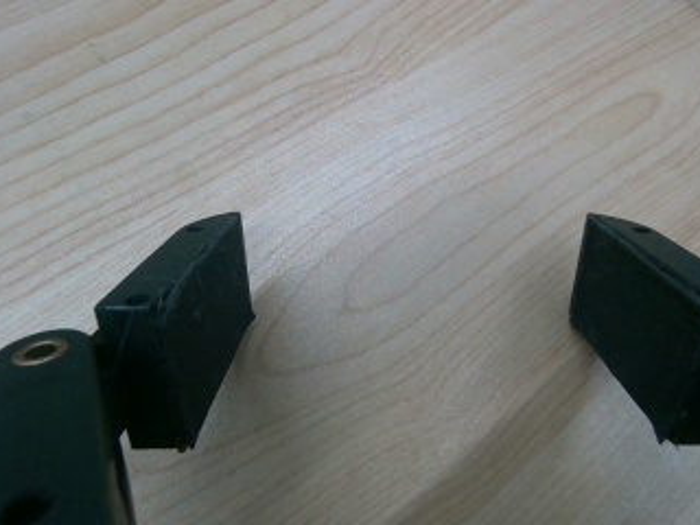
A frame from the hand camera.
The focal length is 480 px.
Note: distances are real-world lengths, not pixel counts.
Straight-line distance, point (357, 320) to point (687, 394): 62 mm.
By my estimate, point (5, 213) is 118 mm from the camera.
The estimated depth of point (353, 95) from the camera is 129 mm.
From the lens, point (156, 173) is about 121 mm away.
Along the camera's viewing axis, point (180, 340) is 68 mm out.
